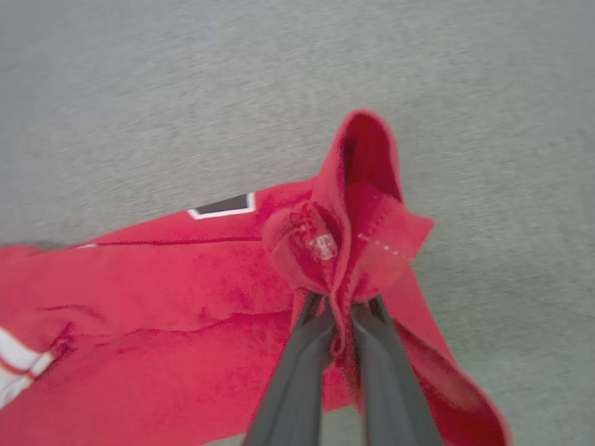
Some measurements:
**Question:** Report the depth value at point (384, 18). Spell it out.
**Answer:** Nineteen centimetres.

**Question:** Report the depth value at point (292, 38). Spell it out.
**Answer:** Twenty centimetres.

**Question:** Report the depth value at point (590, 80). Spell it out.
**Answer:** Fifteen centimetres.

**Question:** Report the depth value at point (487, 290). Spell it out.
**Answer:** Fifteen centimetres.

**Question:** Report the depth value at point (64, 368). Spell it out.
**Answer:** Eighteen centimetres.

